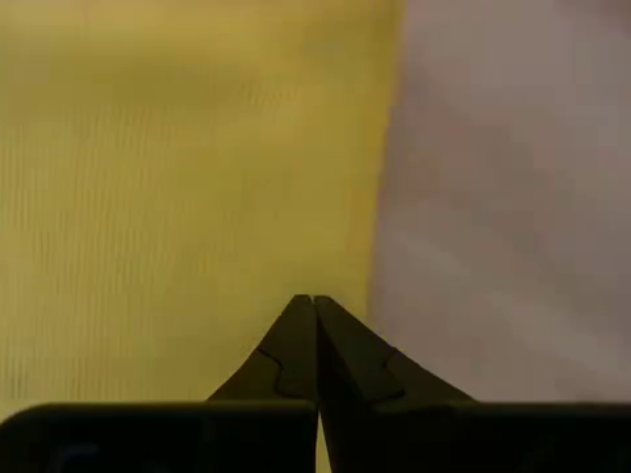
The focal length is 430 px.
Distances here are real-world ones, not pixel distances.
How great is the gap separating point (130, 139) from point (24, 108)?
3.2cm

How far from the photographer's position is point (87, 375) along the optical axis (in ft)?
0.38

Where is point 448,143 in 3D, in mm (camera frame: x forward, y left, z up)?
(126, -38, 26)

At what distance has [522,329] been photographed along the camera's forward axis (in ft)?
0.41

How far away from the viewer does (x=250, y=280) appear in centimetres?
12.1

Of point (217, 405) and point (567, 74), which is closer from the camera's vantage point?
point (217, 405)

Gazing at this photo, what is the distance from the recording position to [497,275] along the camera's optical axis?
4.96 inches

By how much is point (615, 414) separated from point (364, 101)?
10.1cm

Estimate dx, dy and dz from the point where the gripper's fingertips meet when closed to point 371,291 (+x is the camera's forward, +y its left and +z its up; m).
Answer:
(0.014, -0.015, 0.004)

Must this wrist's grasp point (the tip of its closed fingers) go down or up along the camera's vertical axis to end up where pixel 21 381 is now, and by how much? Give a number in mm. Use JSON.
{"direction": "down", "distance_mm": 23}

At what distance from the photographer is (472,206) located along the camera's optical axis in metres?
0.13

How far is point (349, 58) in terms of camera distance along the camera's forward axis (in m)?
0.12

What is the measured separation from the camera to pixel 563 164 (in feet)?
0.42

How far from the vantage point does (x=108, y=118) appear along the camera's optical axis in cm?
11.7

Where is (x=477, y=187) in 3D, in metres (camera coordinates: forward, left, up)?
(0.126, -0.046, 0.014)

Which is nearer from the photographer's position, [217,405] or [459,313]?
[217,405]

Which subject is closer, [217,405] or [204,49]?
[217,405]

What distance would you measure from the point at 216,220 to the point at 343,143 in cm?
4.2

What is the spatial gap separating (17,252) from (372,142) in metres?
0.11

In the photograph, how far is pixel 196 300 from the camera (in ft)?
0.39

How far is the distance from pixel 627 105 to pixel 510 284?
6.1cm

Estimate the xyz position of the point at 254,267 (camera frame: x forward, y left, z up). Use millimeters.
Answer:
(121, 18, -9)

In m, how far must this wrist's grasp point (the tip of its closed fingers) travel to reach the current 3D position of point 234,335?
0.03

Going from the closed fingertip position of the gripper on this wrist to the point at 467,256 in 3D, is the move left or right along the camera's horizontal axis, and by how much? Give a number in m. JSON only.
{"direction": "right", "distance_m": 0.042}
